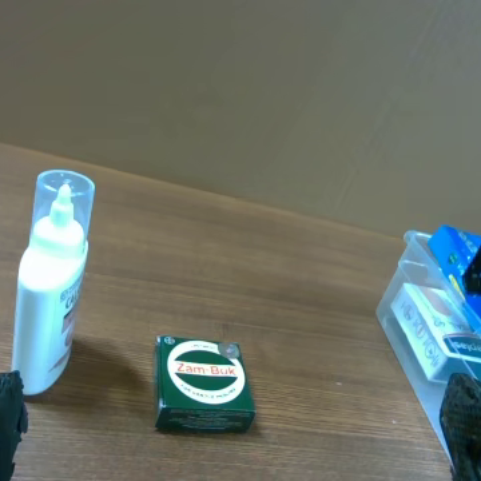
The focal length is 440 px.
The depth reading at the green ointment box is 11.0 inches.
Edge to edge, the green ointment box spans 2.4 inches.
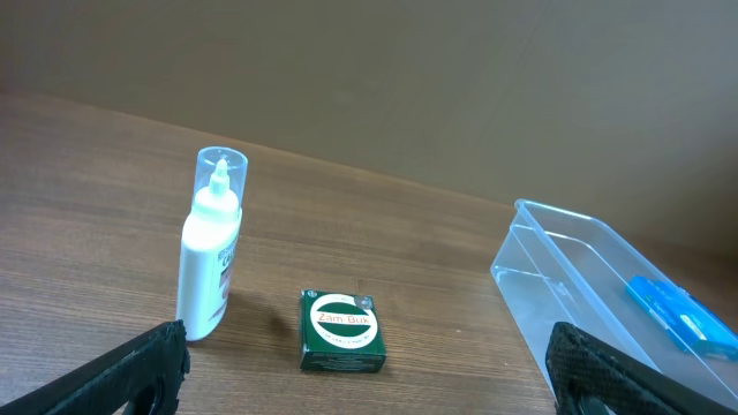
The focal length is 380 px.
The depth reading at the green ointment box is 11.2 inches.
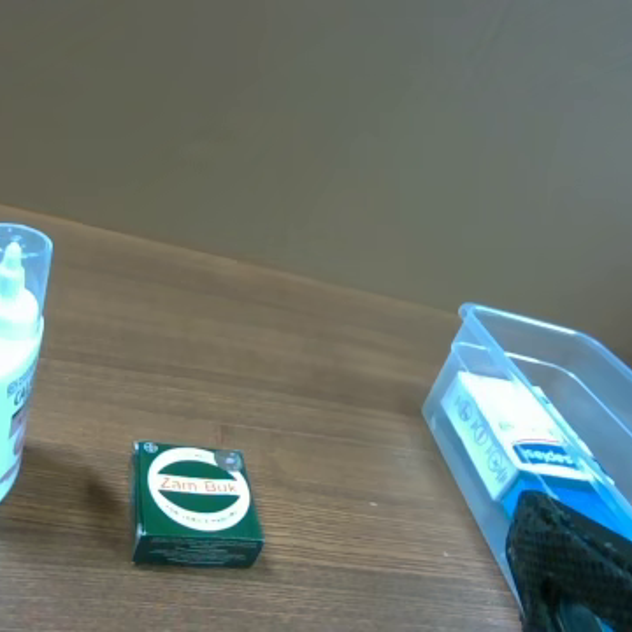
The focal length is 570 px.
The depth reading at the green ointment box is 11.6 inches.
